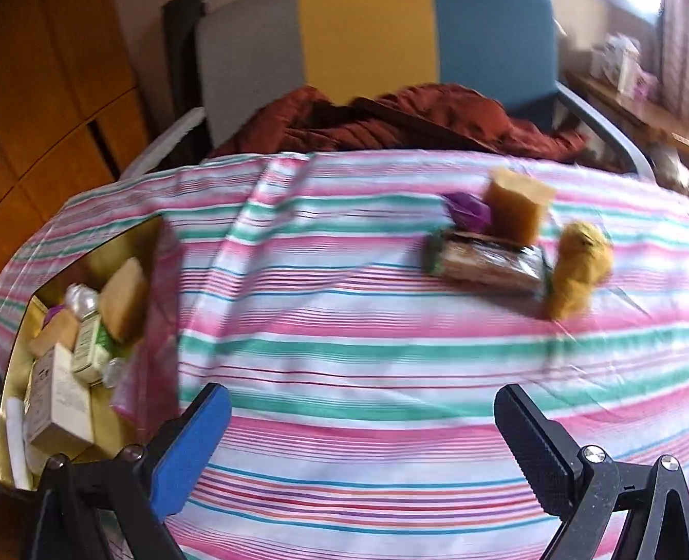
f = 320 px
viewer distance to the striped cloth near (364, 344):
23 centimeters
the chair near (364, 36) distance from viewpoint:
70 centimeters
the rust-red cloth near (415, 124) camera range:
47 centimeters
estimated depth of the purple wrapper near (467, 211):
26 centimeters
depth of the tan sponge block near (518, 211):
25 centimeters
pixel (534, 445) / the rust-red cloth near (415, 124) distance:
50 centimeters
